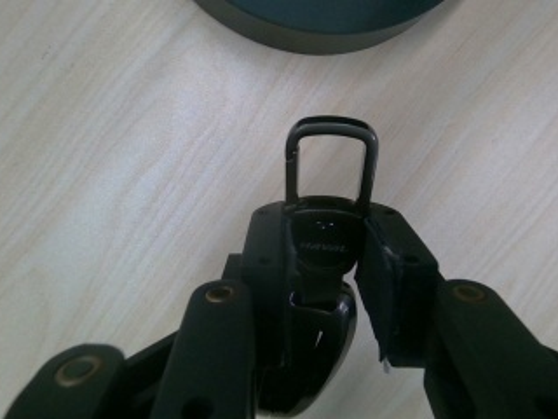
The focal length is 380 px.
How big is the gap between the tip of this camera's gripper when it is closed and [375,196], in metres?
0.07

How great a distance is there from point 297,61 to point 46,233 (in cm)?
13.1

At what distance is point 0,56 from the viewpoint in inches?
6.06

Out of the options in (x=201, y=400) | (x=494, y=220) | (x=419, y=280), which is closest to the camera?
(x=201, y=400)

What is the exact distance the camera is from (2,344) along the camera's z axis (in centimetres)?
16.8

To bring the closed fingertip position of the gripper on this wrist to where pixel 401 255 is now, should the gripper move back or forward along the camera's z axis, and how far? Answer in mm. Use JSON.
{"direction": "back", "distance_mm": 34}

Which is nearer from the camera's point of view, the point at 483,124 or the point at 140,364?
the point at 140,364

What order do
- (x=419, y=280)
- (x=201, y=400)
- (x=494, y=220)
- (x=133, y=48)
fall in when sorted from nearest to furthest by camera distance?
(x=201, y=400), (x=419, y=280), (x=133, y=48), (x=494, y=220)

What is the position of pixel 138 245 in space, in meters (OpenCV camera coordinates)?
(-0.062, 0.016, 0.168)

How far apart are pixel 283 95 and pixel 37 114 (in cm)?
10.3

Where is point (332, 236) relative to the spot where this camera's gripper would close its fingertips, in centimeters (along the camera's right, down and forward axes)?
(0.2, 0.1, -0.9)

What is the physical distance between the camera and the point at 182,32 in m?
0.16

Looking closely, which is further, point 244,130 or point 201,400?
point 244,130

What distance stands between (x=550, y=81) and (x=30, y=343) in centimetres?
26.7

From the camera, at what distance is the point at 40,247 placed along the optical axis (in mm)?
164

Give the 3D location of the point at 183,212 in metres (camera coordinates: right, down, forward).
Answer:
(-0.042, 0.001, 0.167)

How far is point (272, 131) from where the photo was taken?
0.17 metres

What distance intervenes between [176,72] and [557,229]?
19.5 centimetres

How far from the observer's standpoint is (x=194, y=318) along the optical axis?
0.213 feet

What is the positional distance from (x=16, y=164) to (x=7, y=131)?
14mm

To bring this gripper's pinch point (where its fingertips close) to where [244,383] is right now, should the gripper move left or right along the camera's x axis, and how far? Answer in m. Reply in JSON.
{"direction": "left", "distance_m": 0.018}

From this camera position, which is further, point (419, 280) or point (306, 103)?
point (306, 103)

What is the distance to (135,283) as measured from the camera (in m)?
0.17

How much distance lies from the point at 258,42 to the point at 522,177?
0.14 m

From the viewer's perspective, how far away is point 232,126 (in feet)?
0.54

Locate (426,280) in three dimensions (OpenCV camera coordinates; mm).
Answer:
(30, 14, 75)

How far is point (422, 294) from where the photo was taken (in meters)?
0.08
